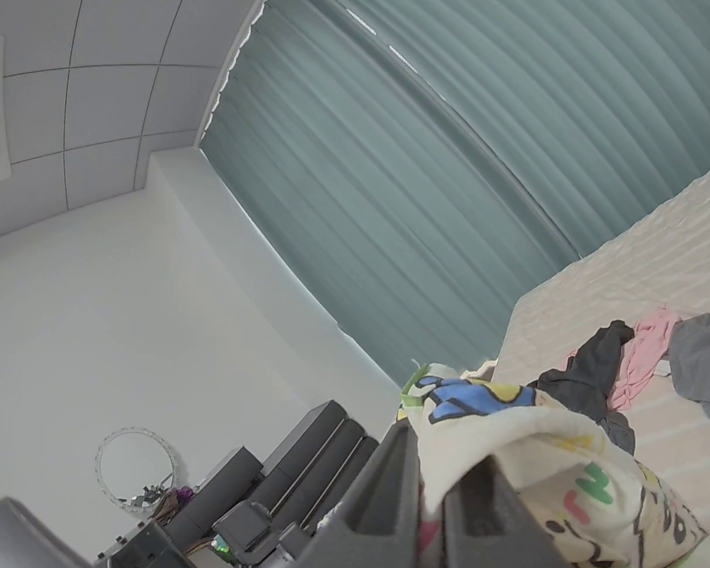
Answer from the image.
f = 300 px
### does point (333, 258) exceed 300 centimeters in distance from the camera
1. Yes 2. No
2

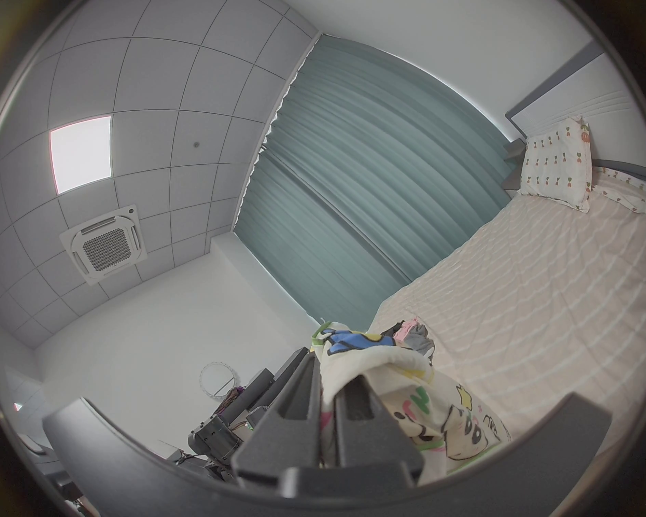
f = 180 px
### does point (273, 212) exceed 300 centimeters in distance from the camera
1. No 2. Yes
1

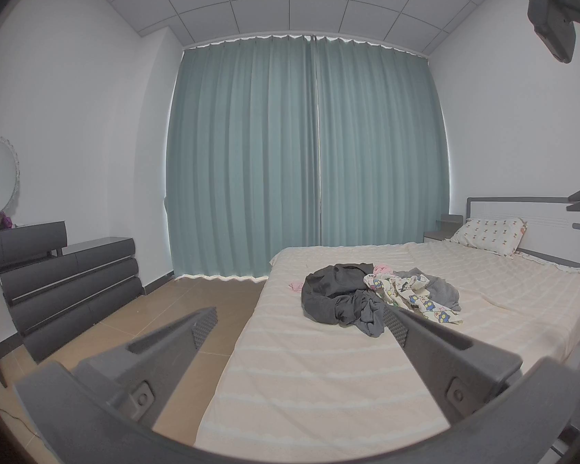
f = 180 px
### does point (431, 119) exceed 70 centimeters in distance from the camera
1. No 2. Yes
2

